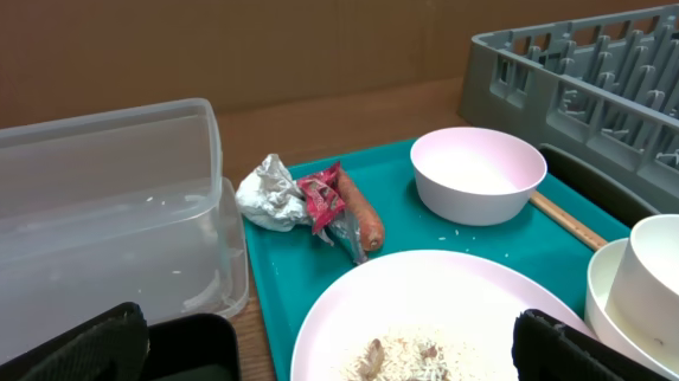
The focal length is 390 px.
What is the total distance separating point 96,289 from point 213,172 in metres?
0.106

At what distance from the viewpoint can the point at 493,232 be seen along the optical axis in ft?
1.122

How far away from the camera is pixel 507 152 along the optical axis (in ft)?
1.259

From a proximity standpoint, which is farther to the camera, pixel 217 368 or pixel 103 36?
pixel 103 36

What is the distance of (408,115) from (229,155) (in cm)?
25.4

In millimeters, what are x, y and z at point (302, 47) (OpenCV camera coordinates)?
(-56, -217, 583)

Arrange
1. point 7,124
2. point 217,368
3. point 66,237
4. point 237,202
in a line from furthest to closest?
point 7,124
point 66,237
point 237,202
point 217,368

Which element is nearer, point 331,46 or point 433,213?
point 433,213

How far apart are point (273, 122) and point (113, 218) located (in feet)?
0.819

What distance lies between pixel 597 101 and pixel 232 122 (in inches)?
17.60

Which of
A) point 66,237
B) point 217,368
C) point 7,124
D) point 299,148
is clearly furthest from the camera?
point 7,124

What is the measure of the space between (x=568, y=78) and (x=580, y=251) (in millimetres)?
164

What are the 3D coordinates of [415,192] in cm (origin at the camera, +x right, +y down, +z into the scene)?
(7.7, 0.2, 39.6)

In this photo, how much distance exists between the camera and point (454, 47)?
0.651 metres

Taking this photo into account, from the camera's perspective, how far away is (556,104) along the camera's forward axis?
38.3 cm

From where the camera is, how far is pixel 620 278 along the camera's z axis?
23.5 centimetres

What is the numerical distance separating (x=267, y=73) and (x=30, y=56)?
0.312 metres

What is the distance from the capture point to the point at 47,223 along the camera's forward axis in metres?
0.380

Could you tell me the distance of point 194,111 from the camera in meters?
0.360

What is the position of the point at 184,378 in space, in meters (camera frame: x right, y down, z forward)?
(-0.101, 0.122, 0.247)

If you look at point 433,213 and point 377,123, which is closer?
point 433,213

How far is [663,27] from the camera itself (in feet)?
1.863

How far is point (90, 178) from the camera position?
37.4cm
